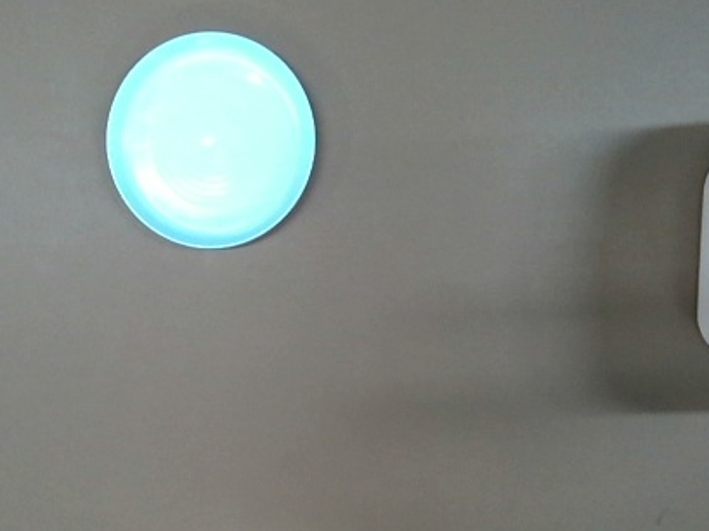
10 centimetres: is the light blue plate wider than that? Format: JSON
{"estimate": true}
